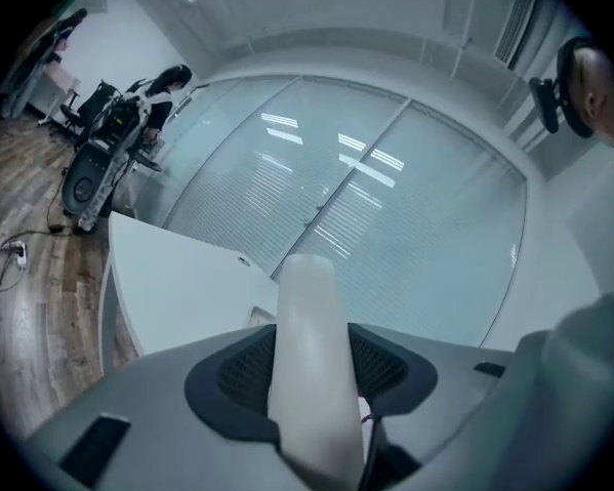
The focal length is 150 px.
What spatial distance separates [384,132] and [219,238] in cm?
122.7

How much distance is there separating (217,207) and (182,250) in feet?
2.147

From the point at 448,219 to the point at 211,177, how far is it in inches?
60.56

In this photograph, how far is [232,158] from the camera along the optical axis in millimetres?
1016

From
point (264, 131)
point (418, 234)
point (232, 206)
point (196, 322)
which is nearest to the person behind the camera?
point (196, 322)

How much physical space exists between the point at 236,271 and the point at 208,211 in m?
0.659

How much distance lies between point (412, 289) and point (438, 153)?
849 millimetres

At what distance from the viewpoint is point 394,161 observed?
750mm

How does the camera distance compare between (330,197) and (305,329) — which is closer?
(305,329)

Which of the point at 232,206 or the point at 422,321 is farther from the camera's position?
the point at 232,206

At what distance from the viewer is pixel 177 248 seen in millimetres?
367

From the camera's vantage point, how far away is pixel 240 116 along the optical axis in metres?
1.162

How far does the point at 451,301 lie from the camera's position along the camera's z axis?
53.6cm

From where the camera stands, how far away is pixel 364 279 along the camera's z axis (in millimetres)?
659

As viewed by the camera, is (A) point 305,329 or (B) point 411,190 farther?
(B) point 411,190

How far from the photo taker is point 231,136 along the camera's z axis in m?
1.098

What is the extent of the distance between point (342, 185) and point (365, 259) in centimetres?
40.6

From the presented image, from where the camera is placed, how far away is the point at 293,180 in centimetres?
83.9

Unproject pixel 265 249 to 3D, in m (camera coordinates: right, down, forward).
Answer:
(-0.210, 0.021, 0.781)

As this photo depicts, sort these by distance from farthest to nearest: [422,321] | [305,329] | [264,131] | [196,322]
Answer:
[264,131] → [422,321] → [196,322] → [305,329]

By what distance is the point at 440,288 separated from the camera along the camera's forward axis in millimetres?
565

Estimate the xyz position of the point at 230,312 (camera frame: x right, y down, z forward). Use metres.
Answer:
(-0.171, 0.146, 0.308)

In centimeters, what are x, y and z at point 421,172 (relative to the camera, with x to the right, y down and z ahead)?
(63.7, -41.3, 70.1)
